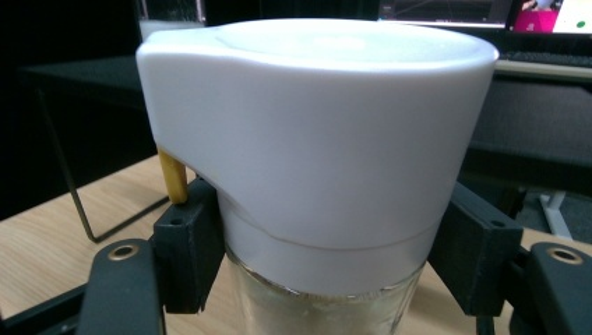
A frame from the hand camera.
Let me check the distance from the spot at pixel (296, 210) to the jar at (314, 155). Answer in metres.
0.013 metres
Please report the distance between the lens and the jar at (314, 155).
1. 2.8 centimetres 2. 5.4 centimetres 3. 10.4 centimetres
2
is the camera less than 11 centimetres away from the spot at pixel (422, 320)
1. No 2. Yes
1
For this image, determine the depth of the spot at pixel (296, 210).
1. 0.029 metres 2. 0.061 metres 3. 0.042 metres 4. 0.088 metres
2
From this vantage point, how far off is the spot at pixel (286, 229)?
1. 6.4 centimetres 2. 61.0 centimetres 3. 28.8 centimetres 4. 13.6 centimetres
1
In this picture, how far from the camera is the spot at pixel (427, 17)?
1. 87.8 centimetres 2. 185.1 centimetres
2
